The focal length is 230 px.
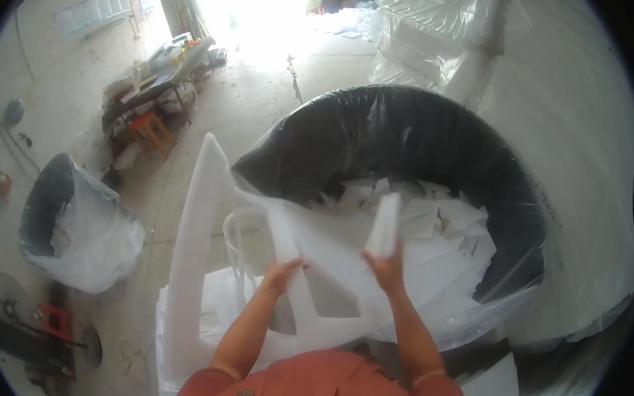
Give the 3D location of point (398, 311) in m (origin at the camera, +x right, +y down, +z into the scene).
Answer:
(0.174, 0.237, 0.415)

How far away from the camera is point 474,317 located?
1.685 ft

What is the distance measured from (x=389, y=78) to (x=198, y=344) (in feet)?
7.057

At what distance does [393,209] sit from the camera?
19.64 inches

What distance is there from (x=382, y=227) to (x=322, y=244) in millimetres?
237

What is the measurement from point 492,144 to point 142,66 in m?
4.114

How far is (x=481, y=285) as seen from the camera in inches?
29.30

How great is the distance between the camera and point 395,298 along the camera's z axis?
430mm

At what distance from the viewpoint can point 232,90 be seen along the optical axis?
117.11 inches

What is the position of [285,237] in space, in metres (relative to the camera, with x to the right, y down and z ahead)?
(-0.089, 0.111, 0.629)

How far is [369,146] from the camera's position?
3.371ft

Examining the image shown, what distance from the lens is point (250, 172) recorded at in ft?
2.485

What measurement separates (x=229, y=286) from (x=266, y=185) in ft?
1.797

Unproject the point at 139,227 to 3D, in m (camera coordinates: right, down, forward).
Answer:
(-1.613, 0.267, 1.602)

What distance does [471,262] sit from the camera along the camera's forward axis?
76.2 cm

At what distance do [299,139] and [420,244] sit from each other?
0.619 m

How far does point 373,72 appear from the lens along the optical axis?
74.71 inches

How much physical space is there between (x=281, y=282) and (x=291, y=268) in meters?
0.051
